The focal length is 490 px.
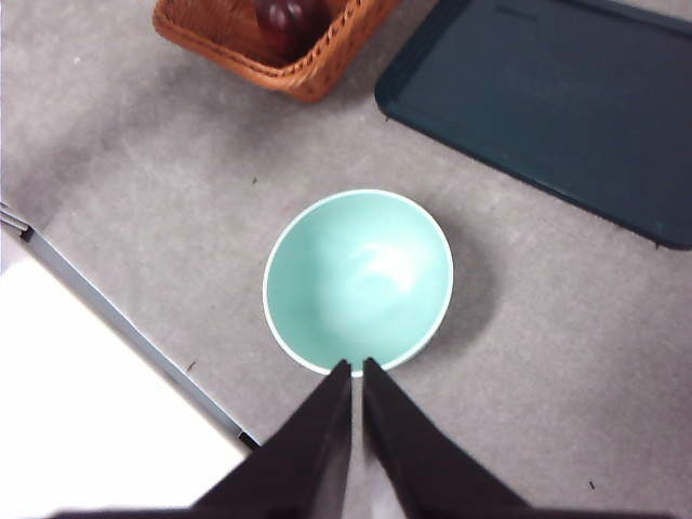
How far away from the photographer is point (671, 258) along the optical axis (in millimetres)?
304

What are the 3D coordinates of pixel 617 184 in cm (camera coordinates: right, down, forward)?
(17.5, -4.9, 32.5)

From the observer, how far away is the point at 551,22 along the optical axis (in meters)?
0.387

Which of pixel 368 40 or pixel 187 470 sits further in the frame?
pixel 368 40

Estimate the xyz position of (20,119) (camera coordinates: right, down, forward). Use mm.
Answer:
(-365, -152, 533)

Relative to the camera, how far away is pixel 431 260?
12.45 inches

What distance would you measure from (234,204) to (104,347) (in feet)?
0.508

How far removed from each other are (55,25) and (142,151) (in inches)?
10.47

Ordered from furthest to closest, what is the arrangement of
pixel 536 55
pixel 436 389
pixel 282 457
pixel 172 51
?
pixel 172 51, pixel 536 55, pixel 436 389, pixel 282 457

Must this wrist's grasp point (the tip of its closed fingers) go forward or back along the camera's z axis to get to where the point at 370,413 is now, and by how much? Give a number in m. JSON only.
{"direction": "back", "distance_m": 0.024}

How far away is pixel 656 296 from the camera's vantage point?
29.8 centimetres

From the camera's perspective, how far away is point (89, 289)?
42.4cm

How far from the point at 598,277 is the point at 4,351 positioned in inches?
18.59

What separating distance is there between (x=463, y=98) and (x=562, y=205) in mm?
117

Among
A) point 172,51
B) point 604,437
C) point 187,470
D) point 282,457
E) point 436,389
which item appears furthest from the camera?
point 172,51

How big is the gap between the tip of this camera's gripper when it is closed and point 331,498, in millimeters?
38

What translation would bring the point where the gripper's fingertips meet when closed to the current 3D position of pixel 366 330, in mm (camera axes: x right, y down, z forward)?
(7, 20, 211)

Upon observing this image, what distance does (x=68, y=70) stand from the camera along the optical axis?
1.778 feet

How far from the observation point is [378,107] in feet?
1.326

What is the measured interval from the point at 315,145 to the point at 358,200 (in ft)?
0.353

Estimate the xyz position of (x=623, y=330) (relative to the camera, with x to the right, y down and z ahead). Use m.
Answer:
(0.163, 0.044, 0.297)

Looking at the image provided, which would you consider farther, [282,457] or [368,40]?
[368,40]

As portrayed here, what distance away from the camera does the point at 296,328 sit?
318 mm

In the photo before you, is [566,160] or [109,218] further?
[109,218]

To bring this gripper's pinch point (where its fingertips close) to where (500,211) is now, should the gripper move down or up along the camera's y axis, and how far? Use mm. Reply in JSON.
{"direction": "up", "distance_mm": 63}

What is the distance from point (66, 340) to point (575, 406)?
1.275ft

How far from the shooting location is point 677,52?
1.143 ft
